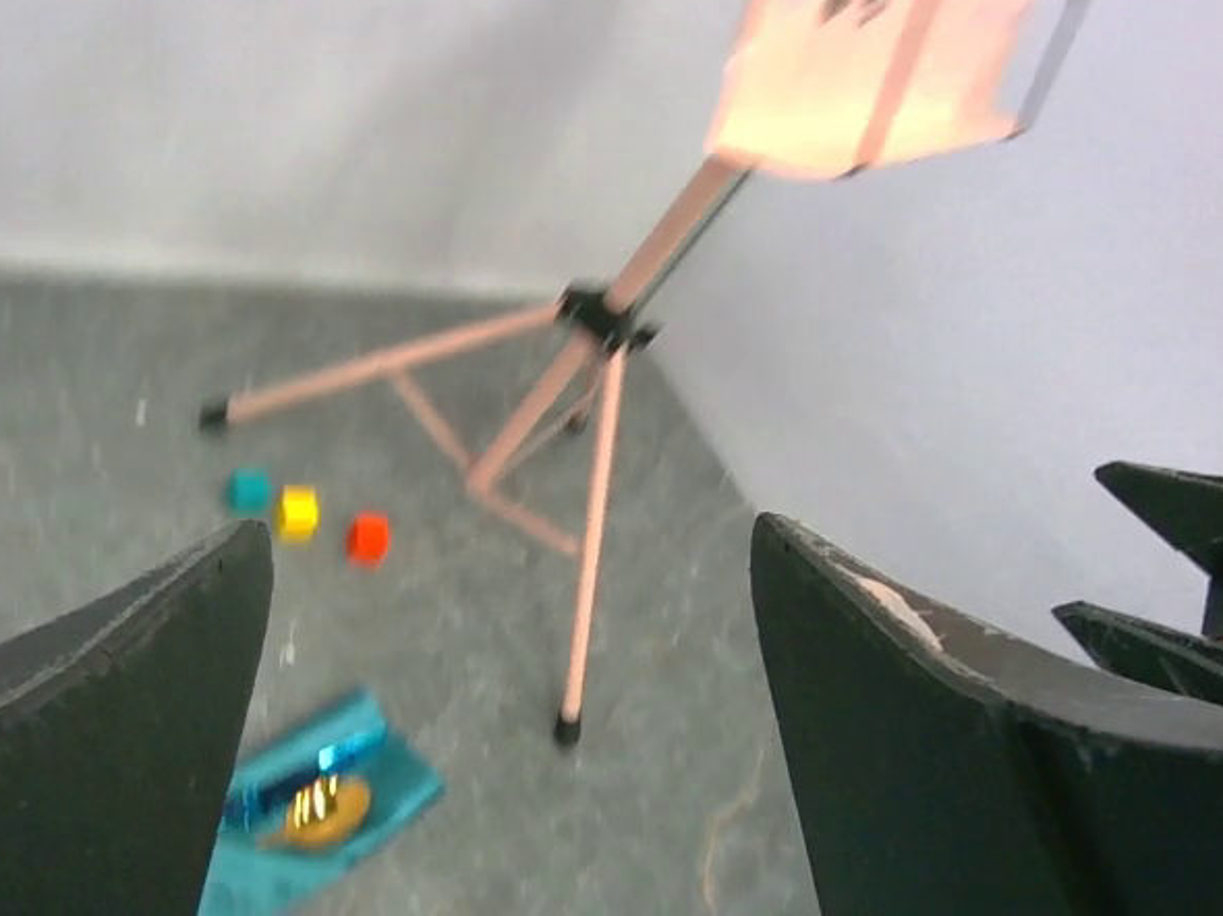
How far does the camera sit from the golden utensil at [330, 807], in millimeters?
The z-distance from the camera to the golden utensil at [330, 807] is 553 mm.

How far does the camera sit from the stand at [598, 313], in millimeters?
The z-distance from the camera to the stand at [598, 313] is 620 mm.

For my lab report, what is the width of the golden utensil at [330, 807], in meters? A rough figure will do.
The golden utensil at [330, 807] measures 0.04 m across.

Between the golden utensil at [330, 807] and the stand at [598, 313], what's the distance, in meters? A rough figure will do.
The segment joining the golden utensil at [330, 807] and the stand at [598, 313] has a length of 0.36 m.

